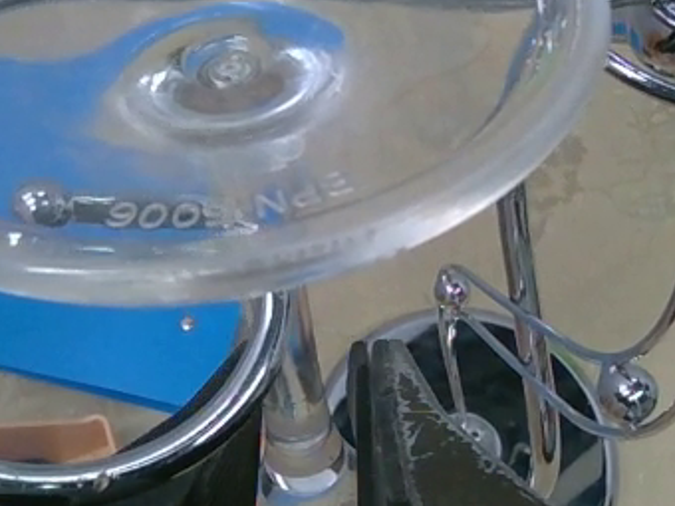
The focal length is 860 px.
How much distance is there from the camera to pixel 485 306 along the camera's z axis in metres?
0.44

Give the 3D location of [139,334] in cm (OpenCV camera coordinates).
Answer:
(-9.5, 3.9, 42.0)

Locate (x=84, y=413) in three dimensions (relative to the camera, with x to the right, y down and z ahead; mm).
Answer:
(-120, 76, 413)

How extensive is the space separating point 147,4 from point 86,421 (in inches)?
12.25

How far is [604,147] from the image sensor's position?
0.49 meters

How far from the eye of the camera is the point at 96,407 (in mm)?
414

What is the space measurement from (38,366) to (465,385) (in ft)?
0.67

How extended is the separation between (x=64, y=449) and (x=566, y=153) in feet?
1.02

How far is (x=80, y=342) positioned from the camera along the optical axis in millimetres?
421

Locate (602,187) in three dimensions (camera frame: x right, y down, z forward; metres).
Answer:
(0.151, -0.037, 0.478)

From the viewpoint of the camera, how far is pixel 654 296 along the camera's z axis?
1.471ft

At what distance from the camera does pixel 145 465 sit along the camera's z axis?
0.277 feet

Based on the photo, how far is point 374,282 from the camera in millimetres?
451

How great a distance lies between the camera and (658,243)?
1.517 ft

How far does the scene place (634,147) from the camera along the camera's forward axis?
490mm
